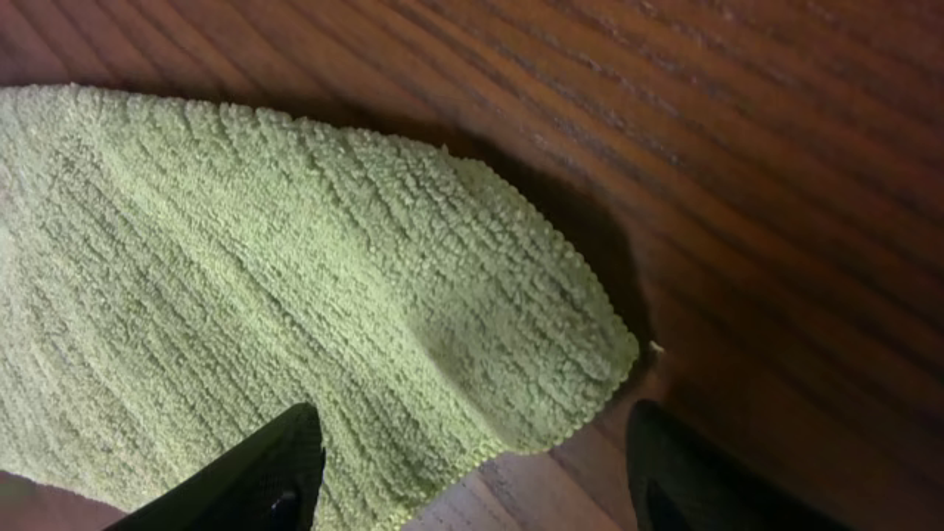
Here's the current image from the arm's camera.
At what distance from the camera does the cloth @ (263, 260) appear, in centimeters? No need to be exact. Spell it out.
thirteen centimetres
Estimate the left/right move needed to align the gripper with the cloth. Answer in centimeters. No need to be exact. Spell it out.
five centimetres left
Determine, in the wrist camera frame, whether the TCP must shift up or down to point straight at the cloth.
up
